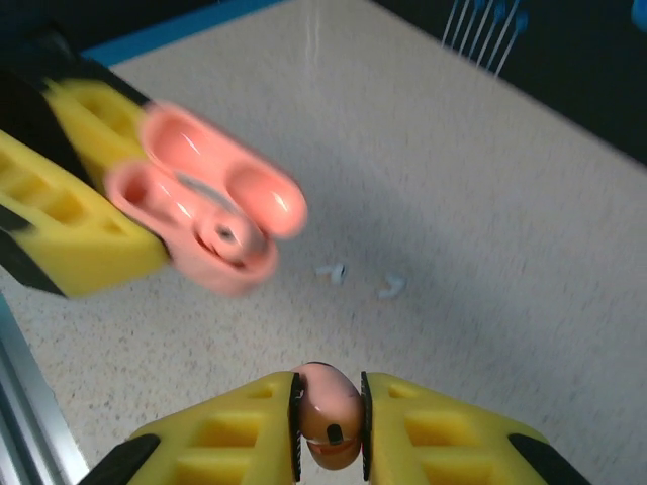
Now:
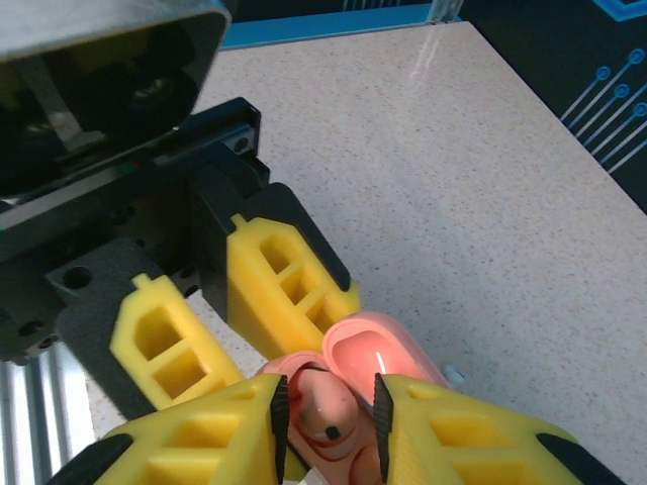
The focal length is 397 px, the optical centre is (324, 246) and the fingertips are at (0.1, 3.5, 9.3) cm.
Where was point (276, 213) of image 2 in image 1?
[83, 74]
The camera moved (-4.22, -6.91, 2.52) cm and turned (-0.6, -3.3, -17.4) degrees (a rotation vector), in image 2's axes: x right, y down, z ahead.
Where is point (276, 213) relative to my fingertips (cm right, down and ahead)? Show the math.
Same point in image 1: (83, 74)
Lens distortion: small
Without the rotation = (83, 74) rotated by (0.6, 3.3, 17.4) degrees = (172, 15)
Disparity in y = 15 - 213 = -198 px
Pixels from centre = 15 - 246 = -231 px
Depth = (focal length * move down - pixels from centre * move ahead) / disparity = (397 * (-6.91) - (-231) * 2.52) / (-198) = (-2743.27 - (-582.12)) / (-198) = -2161.15 / (-198) = 10.9 cm
Right of the camera = (x - centre x) * depth / focal length = (276 - 324) * 10.9 / 397 = -1.3 cm
Down from the camera = (y - centre y) * depth / focal length = (213 - 246) * 10.9 / 397 = -0.9 cm
Offset = (right, down, depth) - fingertips = (-1.3, -0.9, 10.9) - (0.1, 3.5, 9.3) = (-1.4, -4.4, 1.6) cm
Would closing now pinch that exact spot? no
